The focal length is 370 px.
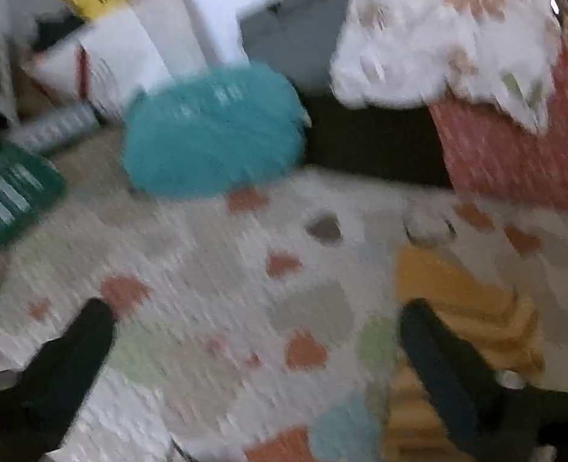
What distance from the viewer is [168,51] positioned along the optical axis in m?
0.754

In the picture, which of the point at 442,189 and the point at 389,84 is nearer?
the point at 389,84

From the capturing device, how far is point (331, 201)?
0.726 metres

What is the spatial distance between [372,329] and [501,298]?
0.187 metres

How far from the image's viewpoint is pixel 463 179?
0.748 meters

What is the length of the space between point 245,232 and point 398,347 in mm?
329

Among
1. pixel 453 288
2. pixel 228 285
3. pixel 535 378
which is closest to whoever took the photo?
pixel 535 378

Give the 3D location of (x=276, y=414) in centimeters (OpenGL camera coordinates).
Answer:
(-0.5, -20.7, -38.0)

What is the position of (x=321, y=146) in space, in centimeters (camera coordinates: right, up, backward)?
(8.6, 18.9, -80.9)

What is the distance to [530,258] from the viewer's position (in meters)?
0.580

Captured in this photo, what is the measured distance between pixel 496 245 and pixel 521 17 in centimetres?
43.6

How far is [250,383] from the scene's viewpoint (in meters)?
0.409

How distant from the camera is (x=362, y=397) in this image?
0.395 metres

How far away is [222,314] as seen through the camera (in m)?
0.497

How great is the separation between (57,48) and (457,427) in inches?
34.21

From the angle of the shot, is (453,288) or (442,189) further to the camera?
(442,189)

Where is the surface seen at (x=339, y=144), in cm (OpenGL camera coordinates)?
(12.3, 18.9, -79.4)

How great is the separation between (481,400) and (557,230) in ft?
2.576

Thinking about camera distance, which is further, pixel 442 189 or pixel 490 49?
pixel 442 189

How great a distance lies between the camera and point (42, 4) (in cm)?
96.8

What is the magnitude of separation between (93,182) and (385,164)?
631 mm

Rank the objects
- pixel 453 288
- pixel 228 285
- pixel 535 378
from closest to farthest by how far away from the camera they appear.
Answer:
1. pixel 535 378
2. pixel 453 288
3. pixel 228 285

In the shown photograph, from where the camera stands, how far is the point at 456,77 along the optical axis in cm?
58.2
